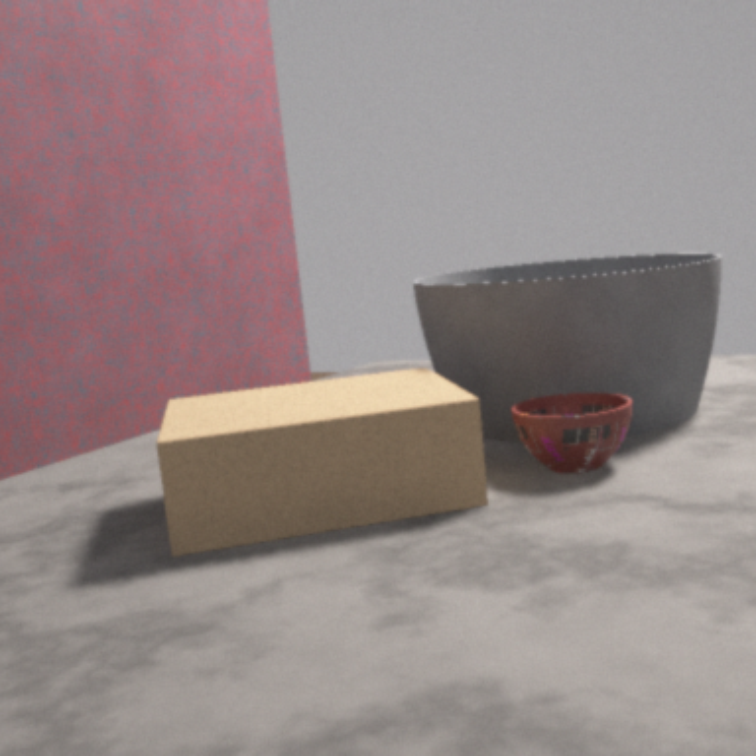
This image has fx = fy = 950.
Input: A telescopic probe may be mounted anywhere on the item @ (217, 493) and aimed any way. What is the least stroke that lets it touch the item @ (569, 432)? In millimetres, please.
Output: Approximately 38 millimeters
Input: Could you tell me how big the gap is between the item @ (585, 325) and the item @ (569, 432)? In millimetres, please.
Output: Approximately 19 millimeters
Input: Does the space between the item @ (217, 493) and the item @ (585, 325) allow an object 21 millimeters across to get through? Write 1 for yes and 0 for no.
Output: 1
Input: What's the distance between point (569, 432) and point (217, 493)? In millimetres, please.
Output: Approximately 221 millimeters
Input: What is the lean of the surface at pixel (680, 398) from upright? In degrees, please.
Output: Approximately 17°
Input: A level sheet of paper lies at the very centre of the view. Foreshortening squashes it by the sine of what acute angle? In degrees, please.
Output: Approximately 9°
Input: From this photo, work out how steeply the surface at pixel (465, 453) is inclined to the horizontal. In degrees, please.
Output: Approximately 90°
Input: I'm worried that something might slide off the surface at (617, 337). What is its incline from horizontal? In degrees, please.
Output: Approximately 80°
